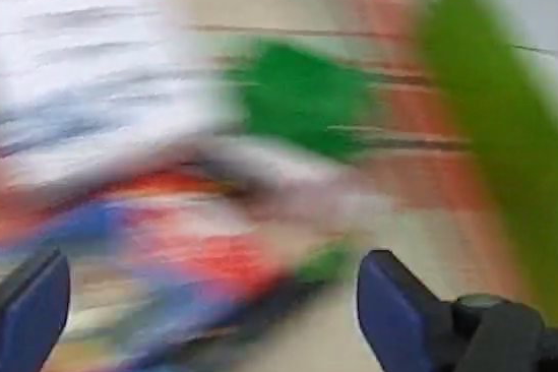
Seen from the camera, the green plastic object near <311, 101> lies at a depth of 11.8 inches.
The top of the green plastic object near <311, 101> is 1.4 inches above the table.
